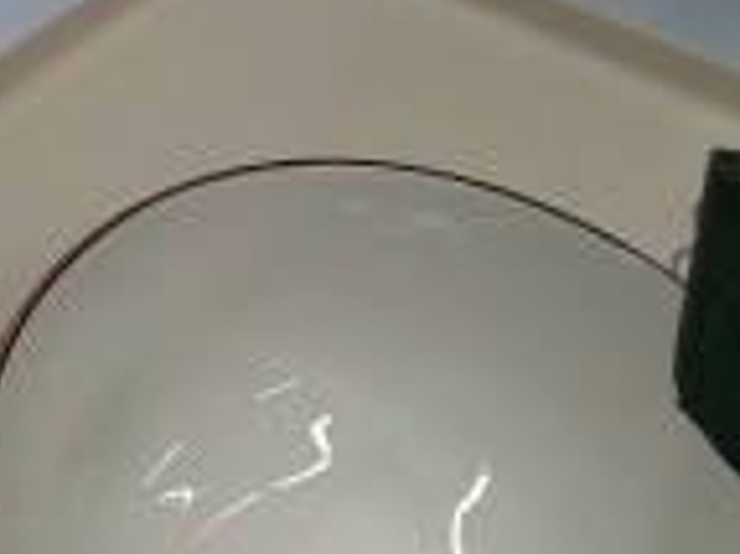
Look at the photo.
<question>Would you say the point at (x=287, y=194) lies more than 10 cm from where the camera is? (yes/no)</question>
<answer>yes</answer>
